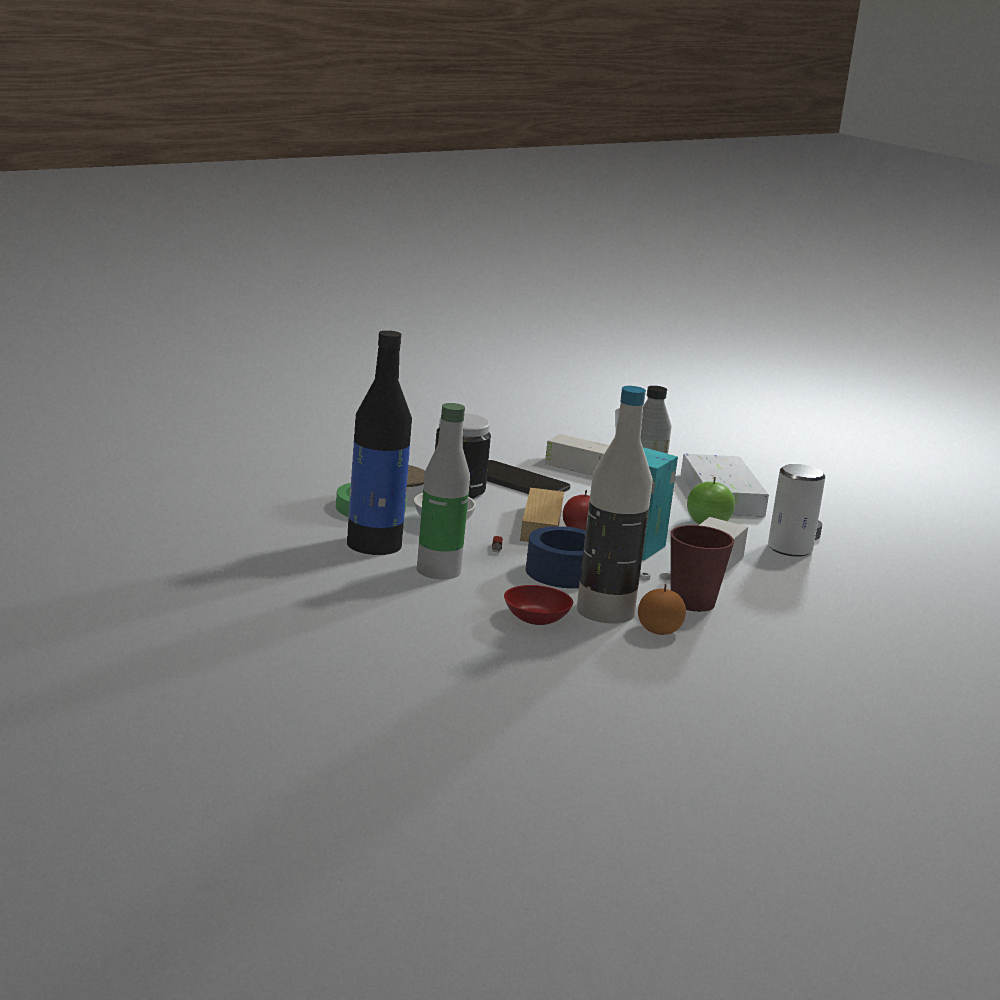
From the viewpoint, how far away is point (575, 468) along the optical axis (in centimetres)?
269.5

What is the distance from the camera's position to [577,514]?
2407mm

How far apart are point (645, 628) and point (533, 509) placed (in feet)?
1.185

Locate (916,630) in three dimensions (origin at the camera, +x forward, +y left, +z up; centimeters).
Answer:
(222.3, -55.0, -17.2)

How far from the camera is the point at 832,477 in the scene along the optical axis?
279.5cm

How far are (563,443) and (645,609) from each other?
0.634 meters

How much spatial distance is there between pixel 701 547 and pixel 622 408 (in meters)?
0.223

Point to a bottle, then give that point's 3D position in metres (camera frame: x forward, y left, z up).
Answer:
(445, 501), at (2.193, 0.071, -0.002)

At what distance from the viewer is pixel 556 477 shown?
2.662 metres

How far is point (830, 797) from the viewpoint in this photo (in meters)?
1.779

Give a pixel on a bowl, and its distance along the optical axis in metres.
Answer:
(538, 603), 2.167 metres

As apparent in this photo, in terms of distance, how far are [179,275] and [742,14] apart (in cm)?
361.3

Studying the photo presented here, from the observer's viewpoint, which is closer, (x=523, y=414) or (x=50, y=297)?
(x=523, y=414)

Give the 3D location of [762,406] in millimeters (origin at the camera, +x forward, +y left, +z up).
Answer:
(3155, -492, 175)

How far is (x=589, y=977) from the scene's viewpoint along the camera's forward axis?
144.4cm

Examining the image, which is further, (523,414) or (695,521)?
(523,414)

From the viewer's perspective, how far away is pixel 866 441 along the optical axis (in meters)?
3.007

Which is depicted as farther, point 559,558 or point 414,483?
point 414,483

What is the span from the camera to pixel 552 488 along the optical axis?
8.487 ft
